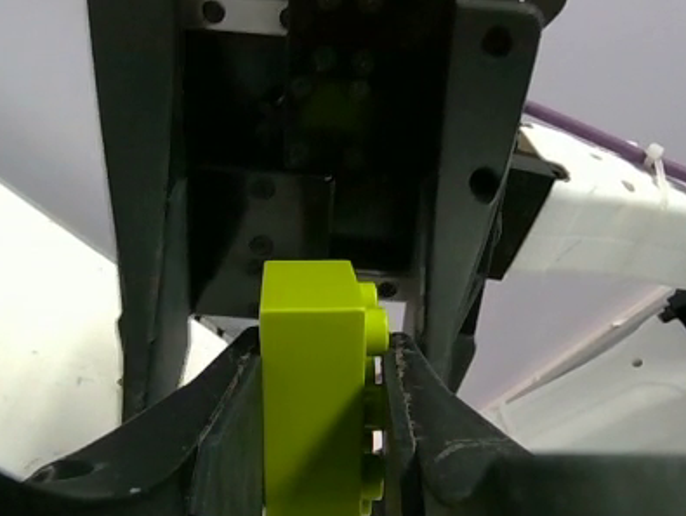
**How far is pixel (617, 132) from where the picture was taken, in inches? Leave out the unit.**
25.0

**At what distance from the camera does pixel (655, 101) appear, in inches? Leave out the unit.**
24.4

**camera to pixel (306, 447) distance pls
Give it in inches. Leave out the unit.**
5.1

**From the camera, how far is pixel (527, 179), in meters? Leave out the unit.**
0.281

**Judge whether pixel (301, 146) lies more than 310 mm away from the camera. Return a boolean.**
false

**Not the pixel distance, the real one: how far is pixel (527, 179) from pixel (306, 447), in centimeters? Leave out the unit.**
18.6

